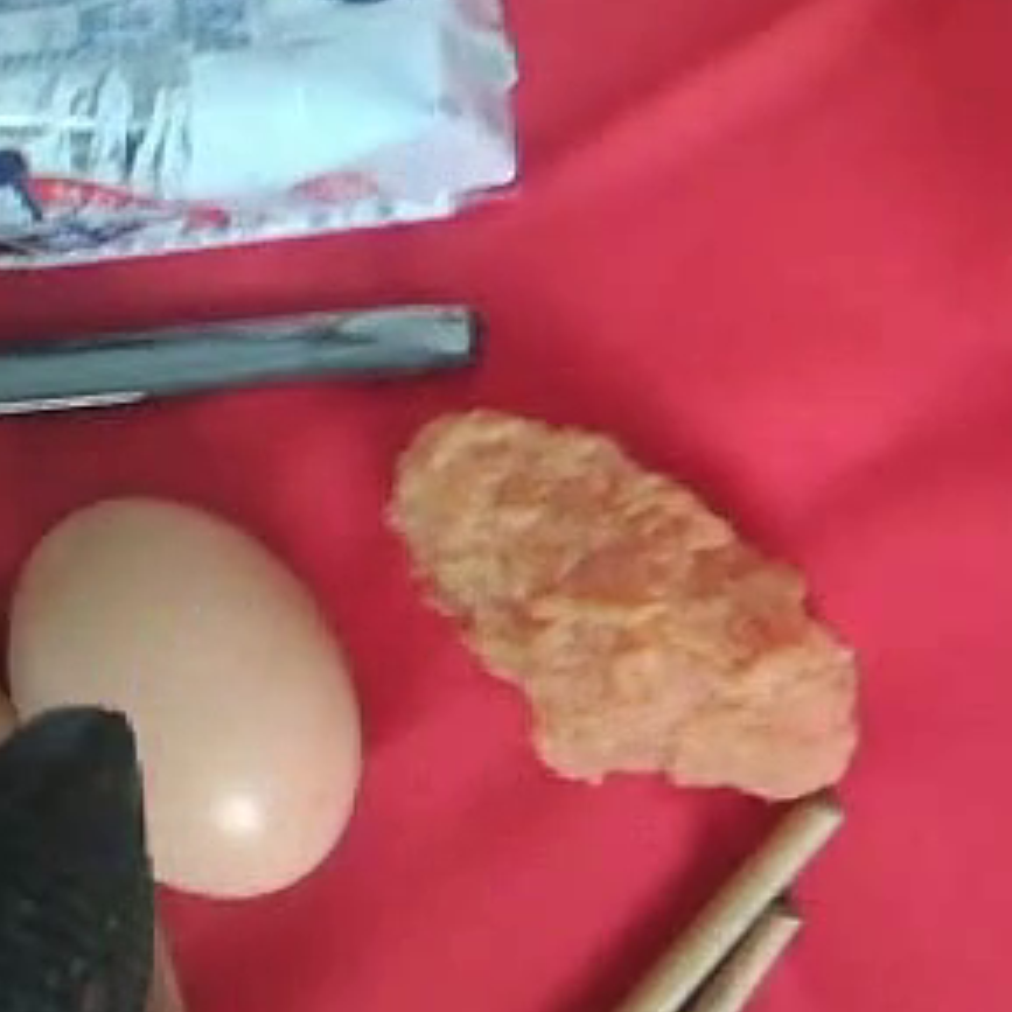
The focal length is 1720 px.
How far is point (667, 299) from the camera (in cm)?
24.9
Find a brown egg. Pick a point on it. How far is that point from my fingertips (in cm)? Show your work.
Where the fingertips would meet: pixel (673, 839), depth ≈ 12.0 cm
Brown egg: pixel (155, 614), depth ≈ 22.8 cm
Ahead = object depth − fingertip depth = 22.8 − 12.0 = 10.8 cm
Right of the fingertips ≈ -6.7 cm
Down from the fingertips ≈ 0.1 cm
Total distance = √(ahead² + right² + down²) = √(10.8² + (-6.7)² + 0.1²) = 12.7 cm
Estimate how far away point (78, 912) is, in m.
0.096
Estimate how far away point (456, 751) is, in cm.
25.2
